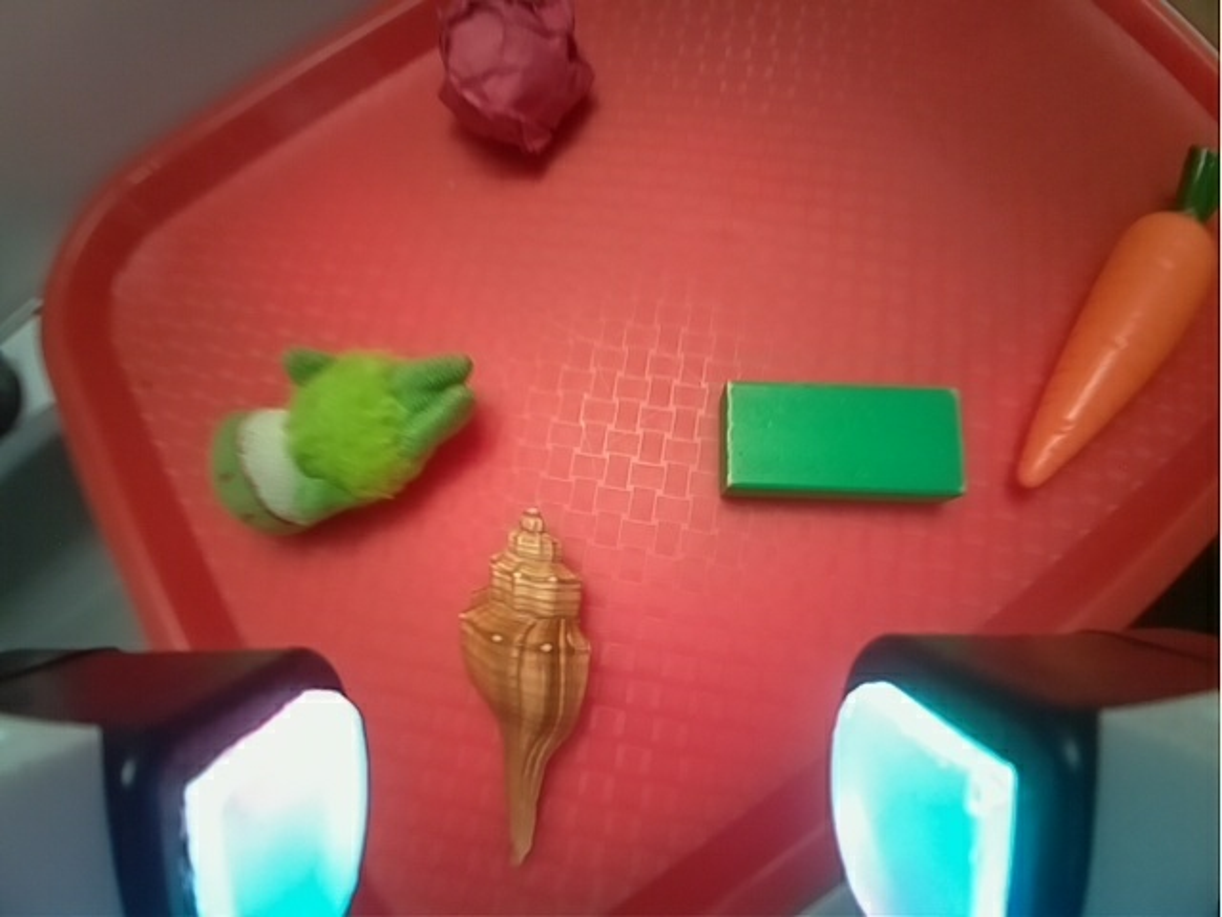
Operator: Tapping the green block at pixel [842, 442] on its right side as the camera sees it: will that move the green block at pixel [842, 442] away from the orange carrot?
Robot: yes
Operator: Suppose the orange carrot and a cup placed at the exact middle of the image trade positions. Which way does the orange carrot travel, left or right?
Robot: left
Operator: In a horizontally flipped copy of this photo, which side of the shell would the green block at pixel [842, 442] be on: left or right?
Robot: left
